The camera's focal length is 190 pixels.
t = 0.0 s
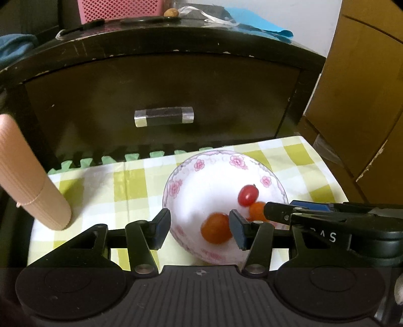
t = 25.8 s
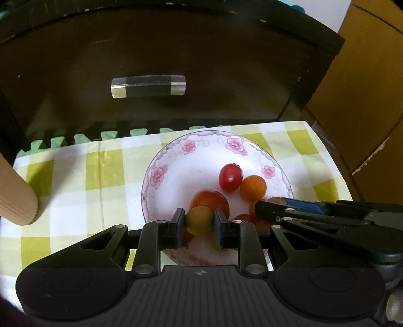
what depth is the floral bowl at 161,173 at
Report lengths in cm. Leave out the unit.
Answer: 22.3
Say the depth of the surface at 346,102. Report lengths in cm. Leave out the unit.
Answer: 56.5
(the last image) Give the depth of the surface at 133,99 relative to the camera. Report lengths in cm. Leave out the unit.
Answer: 23.0
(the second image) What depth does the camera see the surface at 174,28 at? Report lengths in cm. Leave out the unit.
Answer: 16.0
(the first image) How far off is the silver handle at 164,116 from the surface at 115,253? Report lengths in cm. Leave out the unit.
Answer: 21.3
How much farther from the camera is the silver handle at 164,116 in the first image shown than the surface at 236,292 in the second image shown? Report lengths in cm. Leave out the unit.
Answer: 22.3
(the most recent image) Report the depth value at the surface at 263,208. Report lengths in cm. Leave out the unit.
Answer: 16.8
